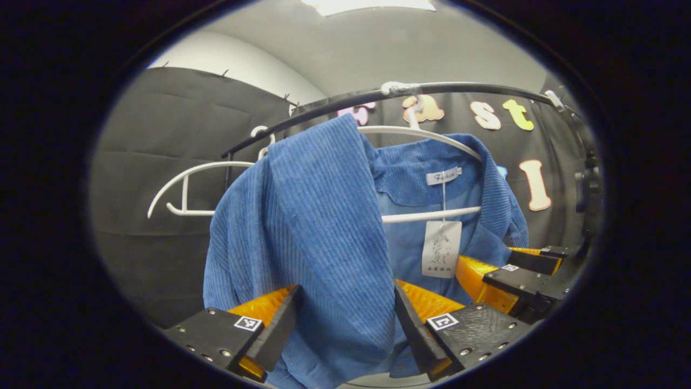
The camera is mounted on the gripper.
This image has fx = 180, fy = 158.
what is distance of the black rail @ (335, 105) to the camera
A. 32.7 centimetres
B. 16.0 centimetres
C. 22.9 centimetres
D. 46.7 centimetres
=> C
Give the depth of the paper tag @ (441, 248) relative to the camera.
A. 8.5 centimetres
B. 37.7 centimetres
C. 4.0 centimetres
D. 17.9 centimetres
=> D
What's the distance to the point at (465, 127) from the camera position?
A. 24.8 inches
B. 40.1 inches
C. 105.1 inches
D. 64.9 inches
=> A
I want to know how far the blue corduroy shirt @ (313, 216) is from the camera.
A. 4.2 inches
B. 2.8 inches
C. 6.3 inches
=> A
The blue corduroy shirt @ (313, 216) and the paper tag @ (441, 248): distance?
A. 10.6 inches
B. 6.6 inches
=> B
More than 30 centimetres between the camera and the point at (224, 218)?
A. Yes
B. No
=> B
